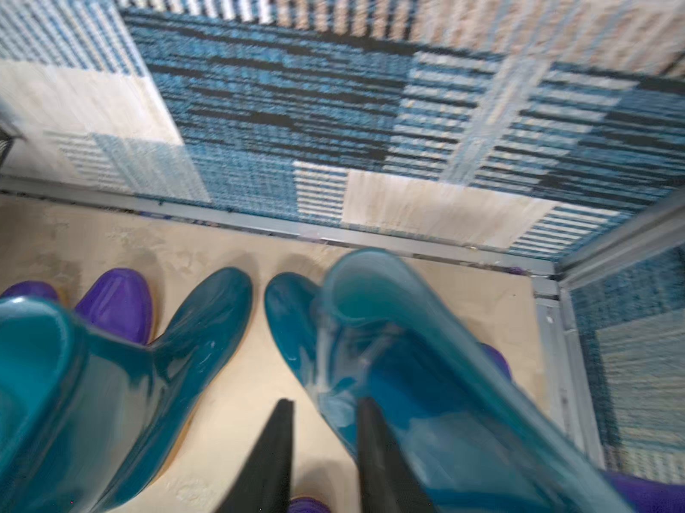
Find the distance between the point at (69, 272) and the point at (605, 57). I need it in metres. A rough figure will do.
0.62
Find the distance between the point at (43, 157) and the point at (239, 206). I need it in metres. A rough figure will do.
0.29
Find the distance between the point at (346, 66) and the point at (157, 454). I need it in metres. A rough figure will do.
0.38
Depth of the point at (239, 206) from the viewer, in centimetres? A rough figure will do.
45
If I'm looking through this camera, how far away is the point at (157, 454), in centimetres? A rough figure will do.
26
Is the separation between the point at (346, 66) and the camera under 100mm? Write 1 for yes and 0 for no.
0
